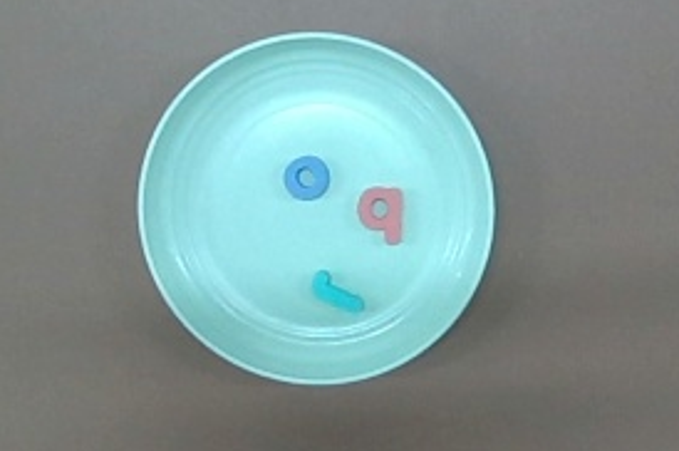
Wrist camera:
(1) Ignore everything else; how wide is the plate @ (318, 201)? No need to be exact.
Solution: 20 cm, roughly.
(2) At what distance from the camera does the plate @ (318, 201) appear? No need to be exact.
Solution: 55 cm from the camera.
